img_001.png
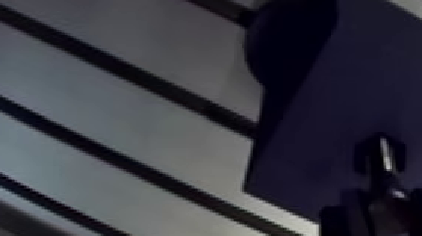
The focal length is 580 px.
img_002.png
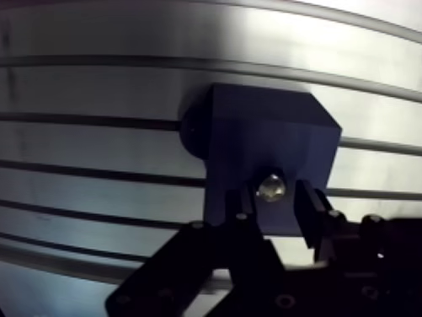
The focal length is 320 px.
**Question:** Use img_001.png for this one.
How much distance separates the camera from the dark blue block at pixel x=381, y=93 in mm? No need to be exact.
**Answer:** 188

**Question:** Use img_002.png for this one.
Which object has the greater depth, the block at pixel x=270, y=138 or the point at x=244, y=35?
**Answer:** point at x=244, y=35

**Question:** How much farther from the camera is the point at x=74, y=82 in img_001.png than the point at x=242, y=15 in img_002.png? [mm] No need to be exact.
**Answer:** 78

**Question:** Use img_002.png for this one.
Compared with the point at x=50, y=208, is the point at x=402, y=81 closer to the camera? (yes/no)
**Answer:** Yes.

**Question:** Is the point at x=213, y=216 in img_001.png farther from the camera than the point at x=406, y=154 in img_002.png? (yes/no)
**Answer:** Yes.

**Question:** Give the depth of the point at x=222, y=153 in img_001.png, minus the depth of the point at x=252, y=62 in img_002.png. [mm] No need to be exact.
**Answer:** 66

